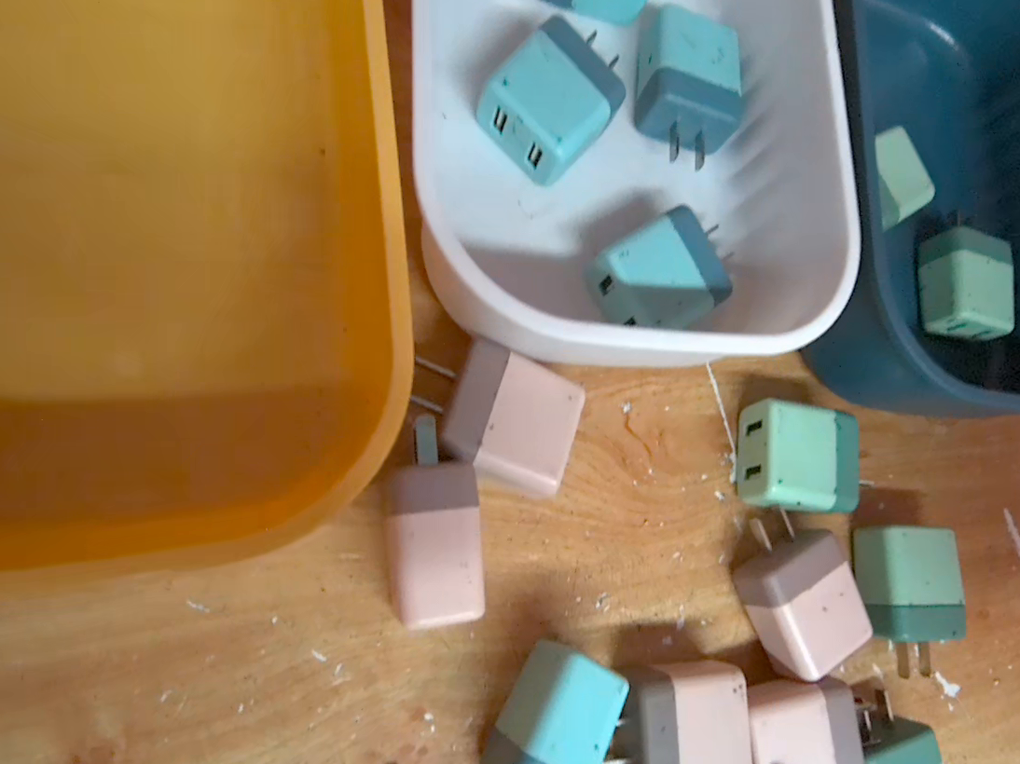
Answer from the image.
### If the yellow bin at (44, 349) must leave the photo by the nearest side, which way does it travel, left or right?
left

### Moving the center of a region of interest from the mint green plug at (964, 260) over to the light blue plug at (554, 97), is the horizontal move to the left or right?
left

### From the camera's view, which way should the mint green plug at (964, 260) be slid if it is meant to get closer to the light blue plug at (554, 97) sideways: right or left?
left

